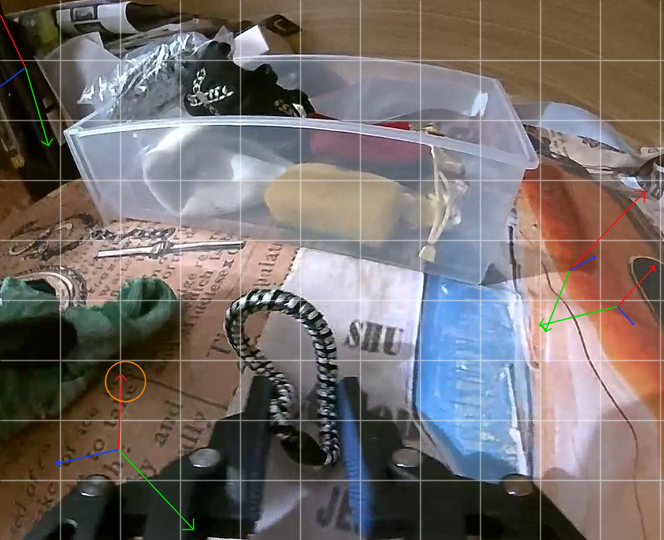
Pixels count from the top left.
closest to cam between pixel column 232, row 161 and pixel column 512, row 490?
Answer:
Pixel column 512, row 490.
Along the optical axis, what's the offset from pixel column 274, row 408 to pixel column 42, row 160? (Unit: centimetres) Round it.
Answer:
17 centimetres.
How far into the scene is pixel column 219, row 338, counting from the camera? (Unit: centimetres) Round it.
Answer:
15 centimetres.
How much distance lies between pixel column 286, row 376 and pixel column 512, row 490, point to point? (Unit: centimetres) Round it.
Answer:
9 centimetres.
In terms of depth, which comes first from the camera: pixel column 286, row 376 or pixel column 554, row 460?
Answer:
Pixel column 554, row 460.
